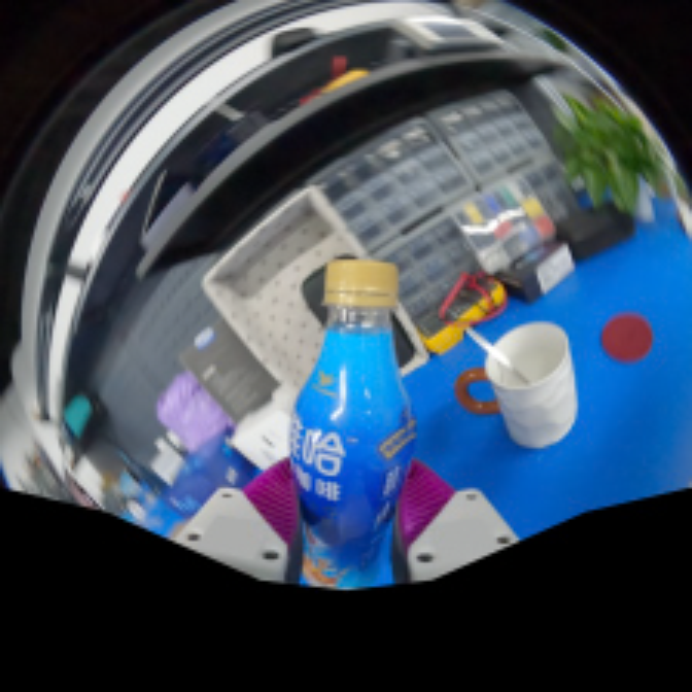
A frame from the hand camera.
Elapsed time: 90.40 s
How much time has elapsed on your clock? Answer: 90.40 s
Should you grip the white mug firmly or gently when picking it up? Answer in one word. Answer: Gently
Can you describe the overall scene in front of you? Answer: I'm looking at a cluttered workbench with a blue surface, and a drink bottle is between my gripper's fingers. A mug, a red disc and a yellow device with red leads are on the table. Behind them are a pale perforated bin, rows of small storage drawers and a leafy green plant.
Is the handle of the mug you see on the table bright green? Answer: No, the mug's handle is brown.
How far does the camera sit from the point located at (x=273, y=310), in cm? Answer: 50.6 cm
